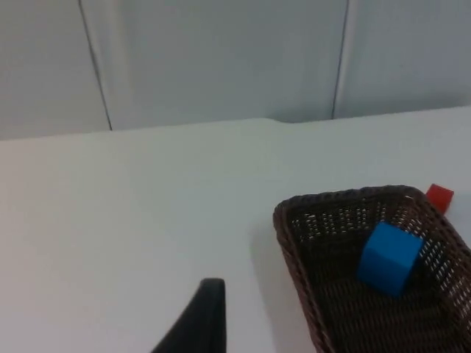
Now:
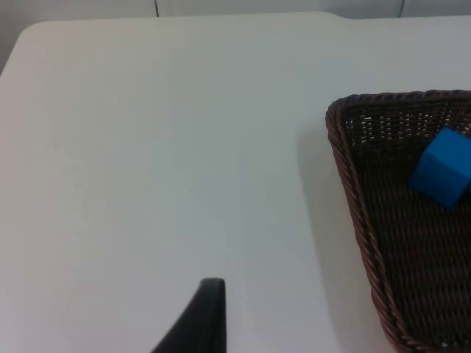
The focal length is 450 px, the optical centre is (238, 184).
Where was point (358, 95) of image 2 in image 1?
[301, 196]
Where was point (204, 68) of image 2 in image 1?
[156, 176]
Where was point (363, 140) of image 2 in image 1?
[310, 236]
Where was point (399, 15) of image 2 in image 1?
[331, 117]
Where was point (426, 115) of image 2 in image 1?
[363, 210]
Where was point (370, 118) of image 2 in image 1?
[314, 216]
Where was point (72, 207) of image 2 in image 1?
[25, 330]
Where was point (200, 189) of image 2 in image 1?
[157, 298]
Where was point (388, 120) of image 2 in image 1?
[331, 217]
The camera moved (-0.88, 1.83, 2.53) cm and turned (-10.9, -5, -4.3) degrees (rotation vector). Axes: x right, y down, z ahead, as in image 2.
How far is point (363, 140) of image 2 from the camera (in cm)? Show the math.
In image 1: (310, 236)
Lens distortion: small
Without the rotation = (310, 236) rotated by (10.9, 5, 4.3) degrees = (350, 157)
Parallax in y = 157 - 140 = 17 px
Pixels from centre = 157 - 184 = -27 px
Depth = (focal length * move down - pixels from centre * move ahead) / parallax = (450 * 1.83 - (-27) * 2.53) / 17 = (823.5 - (-68.31)) / 17 = 891.81 / 17 = 52.5 cm
